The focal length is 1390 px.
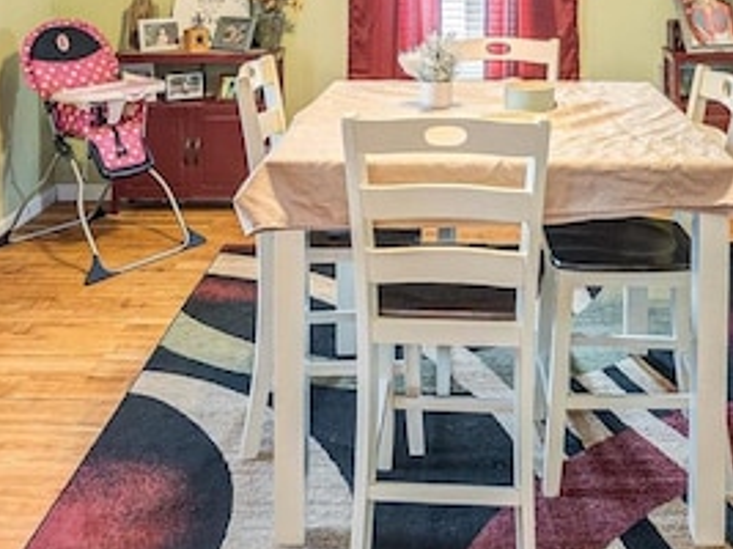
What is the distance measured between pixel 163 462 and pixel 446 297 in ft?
3.34

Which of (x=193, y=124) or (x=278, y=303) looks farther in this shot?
(x=193, y=124)

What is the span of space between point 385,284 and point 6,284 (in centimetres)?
301

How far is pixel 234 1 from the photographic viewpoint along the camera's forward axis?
7126mm

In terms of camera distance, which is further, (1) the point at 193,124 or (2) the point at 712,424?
(1) the point at 193,124

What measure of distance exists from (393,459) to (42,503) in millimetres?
848

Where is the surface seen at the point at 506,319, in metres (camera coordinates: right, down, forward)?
(0.29, 0.09, 2.82)

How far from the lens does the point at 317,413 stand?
3926mm

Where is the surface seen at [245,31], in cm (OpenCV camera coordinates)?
(-60, -121, 704)

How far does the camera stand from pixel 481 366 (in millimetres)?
4242

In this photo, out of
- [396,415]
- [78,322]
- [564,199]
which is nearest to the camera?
[564,199]

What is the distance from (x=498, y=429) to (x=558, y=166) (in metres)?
1.04

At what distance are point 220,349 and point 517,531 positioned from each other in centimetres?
189

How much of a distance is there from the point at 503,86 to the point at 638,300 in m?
0.75

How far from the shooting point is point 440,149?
272 centimetres

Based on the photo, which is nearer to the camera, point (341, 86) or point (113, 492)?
point (113, 492)

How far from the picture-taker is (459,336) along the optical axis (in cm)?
278

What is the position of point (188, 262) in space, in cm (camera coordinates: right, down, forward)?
(-73, -5, 583)

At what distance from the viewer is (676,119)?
11.6 feet

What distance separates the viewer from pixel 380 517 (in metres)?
3.19

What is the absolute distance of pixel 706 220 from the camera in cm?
290

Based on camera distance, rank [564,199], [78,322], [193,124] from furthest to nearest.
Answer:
[193,124] → [78,322] → [564,199]

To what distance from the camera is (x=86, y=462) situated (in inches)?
141
